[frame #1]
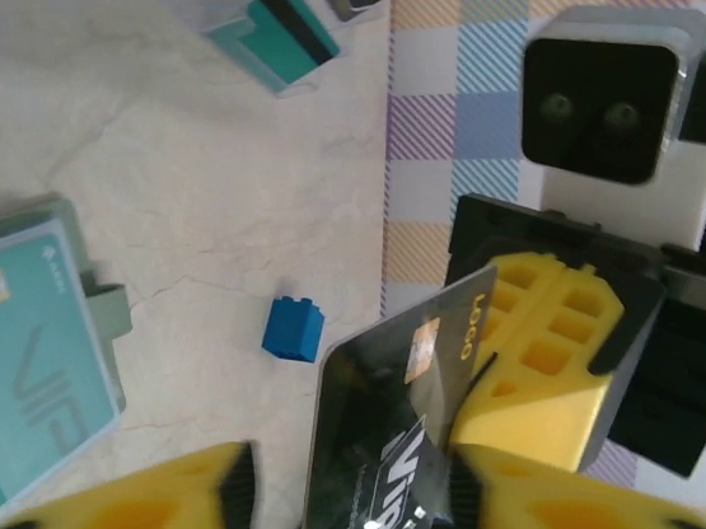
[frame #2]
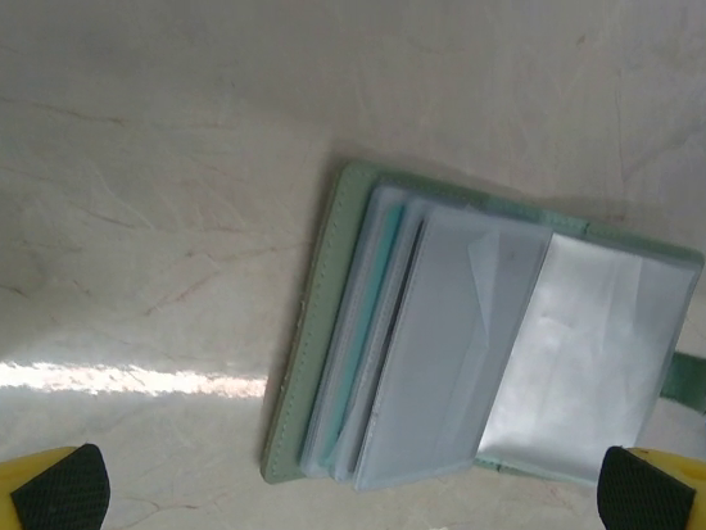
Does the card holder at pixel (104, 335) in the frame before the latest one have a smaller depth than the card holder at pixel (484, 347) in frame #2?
No
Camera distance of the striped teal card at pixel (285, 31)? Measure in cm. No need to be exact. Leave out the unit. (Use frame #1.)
30
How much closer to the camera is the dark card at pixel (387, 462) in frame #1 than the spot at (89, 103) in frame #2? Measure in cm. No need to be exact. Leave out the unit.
2
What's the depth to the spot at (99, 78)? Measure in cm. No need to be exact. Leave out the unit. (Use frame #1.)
22
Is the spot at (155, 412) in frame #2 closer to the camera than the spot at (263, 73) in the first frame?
Yes
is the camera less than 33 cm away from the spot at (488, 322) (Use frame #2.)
Yes
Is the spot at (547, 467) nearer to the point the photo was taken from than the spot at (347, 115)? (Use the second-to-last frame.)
Yes
